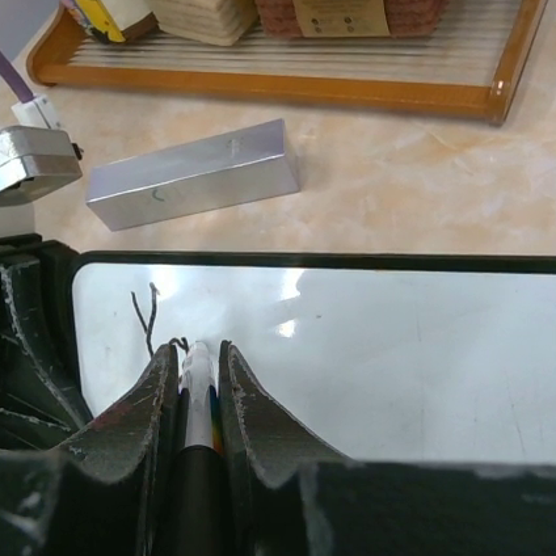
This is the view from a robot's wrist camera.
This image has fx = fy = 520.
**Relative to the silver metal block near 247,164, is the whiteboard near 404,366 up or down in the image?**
down

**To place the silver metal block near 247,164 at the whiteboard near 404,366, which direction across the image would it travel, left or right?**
right

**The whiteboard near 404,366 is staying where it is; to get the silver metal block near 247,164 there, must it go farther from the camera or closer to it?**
closer

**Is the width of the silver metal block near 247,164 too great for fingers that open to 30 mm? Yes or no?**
Yes

